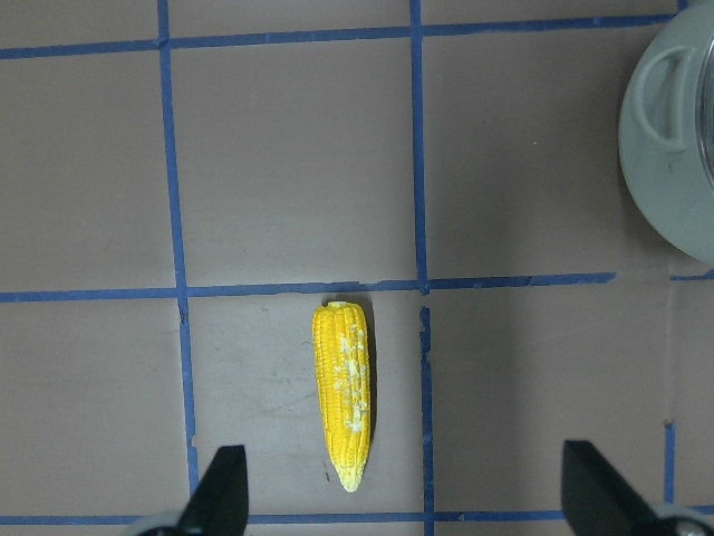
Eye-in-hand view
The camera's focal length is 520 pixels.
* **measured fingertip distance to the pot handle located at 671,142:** 13.0 in.
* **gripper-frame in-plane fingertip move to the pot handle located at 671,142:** 8.1 in right; 4.9 in up.
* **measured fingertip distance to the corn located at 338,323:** 12.4 in.
